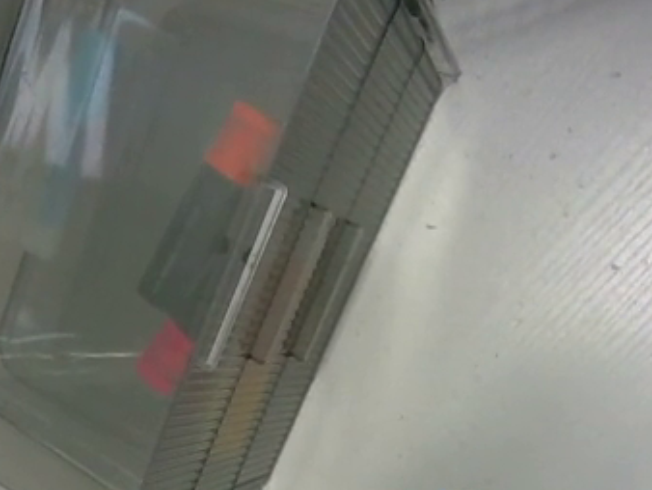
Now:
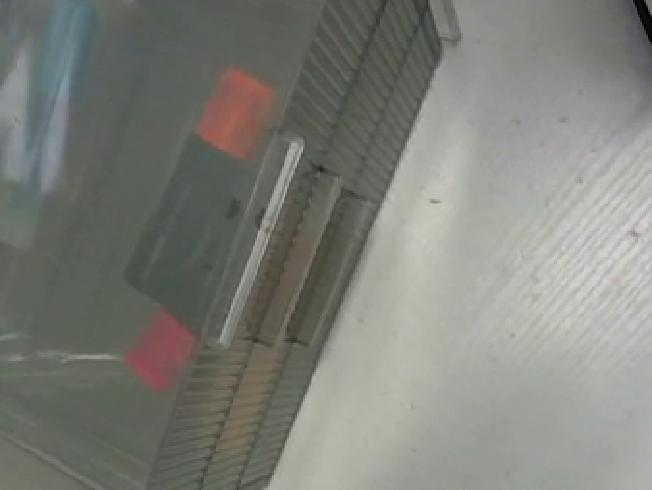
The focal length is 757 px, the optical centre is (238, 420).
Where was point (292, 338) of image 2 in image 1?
[288, 352]
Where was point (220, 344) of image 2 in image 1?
[208, 365]
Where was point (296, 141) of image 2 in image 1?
[280, 189]
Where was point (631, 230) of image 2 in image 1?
[611, 263]
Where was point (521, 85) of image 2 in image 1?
[515, 122]
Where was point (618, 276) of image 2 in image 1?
[597, 306]
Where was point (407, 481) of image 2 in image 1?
[394, 486]
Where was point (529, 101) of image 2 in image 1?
[522, 136]
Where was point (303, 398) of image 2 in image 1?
[301, 405]
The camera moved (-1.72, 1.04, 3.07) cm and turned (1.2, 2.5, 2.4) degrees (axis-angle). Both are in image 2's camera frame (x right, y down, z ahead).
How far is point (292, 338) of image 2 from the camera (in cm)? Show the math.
Same point in image 1: (288, 352)
Lens distortion: small
With the camera's turn undone = (288, 352) rotated by (-1.2, -2.5, -2.4) degrees = (252, 367)
Disparity in x = 252 − 292 = -40 px
Pixels from centre = 252 − 238 = 14 px
Depth = (focal length × move right − pixels from centre × move ahead) ÷ disparity = (757 × (-1.72) − 14 × 3.07) ÷ (-40) = (-1302.04 − 42.98) ÷ (-40) = -1345.02 ÷ (-40) = 33.6 cm
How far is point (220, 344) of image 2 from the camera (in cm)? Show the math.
Same point in image 1: (208, 365)
Lens distortion: small
With the camera's turn undone = (208, 365) rotated by (-1.2, -2.5, -2.4) degrees = (173, 383)
Disparity in x = 173 − 220 = -47 px
Pixels from centre = 173 − 238 = -65 px
Depth = (focal length × move right − pixels from centre × move ahead) ÷ disparity = (757 × (-1.72) − (-65) × 3.07) ÷ (-47) = (-1302.04 − (-199.55)) ÷ (-47) = -1102.49 ÷ (-47) = 23.5 cm
